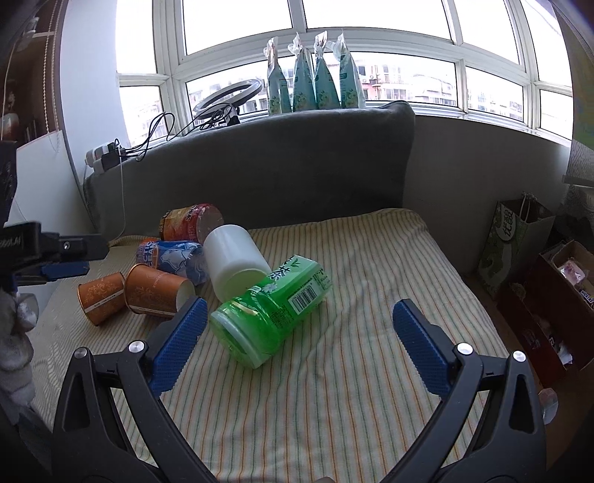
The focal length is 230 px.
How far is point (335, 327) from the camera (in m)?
0.216
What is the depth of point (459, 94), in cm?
85.2
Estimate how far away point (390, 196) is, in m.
0.417
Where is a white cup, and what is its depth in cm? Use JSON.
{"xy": [233, 260], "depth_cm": 22.9}
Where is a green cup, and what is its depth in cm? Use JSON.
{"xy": [270, 304], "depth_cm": 18.6}
